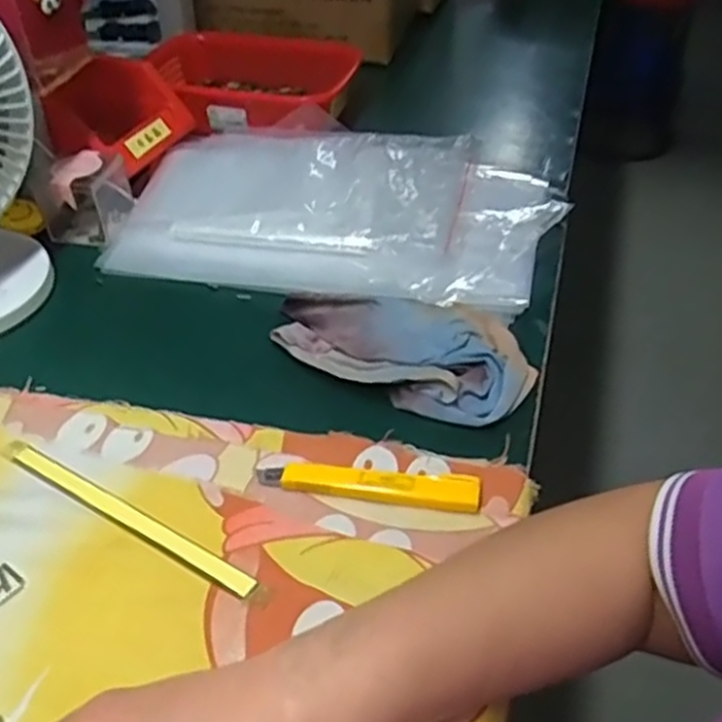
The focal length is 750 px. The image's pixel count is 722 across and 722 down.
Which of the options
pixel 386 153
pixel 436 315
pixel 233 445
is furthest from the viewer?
pixel 386 153

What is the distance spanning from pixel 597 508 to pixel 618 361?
1.65m

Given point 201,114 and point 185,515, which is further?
point 201,114

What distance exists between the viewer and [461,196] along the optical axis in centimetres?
63.2

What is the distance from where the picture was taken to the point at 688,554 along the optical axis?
0.30 m

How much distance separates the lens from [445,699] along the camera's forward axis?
290mm

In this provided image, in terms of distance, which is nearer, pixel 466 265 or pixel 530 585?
pixel 530 585

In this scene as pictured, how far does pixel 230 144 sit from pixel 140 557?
0.43 meters

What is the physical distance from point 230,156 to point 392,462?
357mm

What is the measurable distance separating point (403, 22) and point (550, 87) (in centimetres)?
24.0

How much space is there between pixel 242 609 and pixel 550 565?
0.16 m

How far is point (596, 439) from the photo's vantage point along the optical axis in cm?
201.5

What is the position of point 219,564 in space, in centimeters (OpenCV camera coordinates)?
(-7.5, 10.8, 39.0)

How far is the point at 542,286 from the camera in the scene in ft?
1.92

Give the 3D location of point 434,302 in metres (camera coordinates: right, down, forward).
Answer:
(0.054, -0.042, 0.546)

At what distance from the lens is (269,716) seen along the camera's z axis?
0.846 feet

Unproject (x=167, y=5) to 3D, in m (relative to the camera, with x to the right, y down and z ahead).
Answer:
(-0.213, -0.389, 0.853)

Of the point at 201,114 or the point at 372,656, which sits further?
the point at 201,114

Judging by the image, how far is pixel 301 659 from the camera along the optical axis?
0.27m

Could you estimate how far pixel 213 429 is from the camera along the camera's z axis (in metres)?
0.47

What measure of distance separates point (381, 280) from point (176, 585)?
28.2 cm

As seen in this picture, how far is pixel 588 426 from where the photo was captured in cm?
200.8

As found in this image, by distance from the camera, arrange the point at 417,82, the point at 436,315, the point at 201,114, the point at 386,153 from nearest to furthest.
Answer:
the point at 436,315 < the point at 386,153 < the point at 201,114 < the point at 417,82
